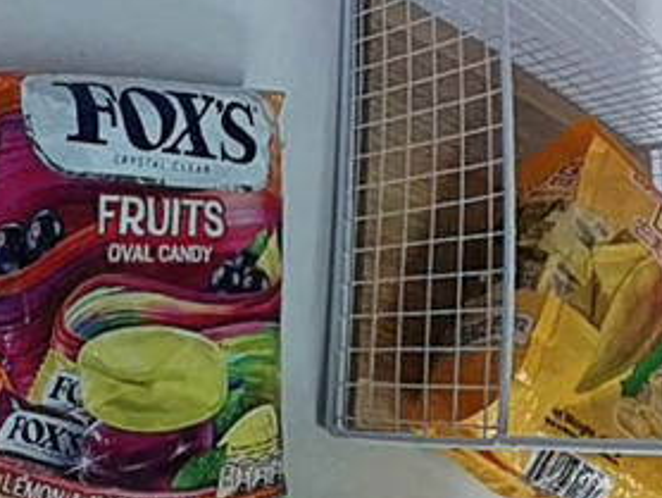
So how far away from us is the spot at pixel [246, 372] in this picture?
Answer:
9.9 in
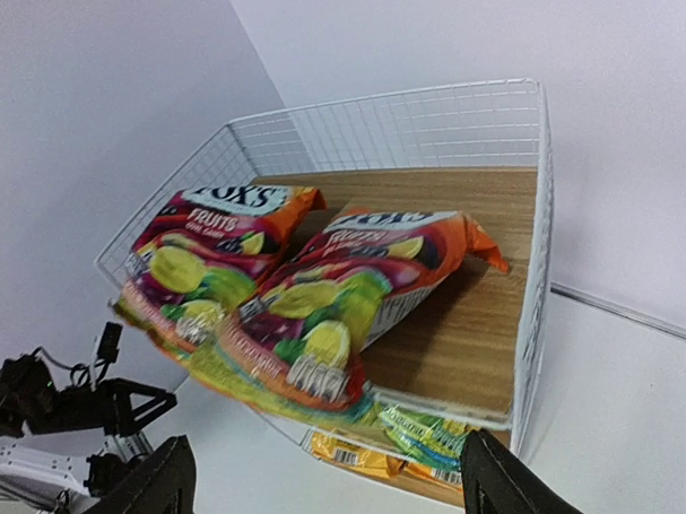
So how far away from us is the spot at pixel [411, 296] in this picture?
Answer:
7.4 in
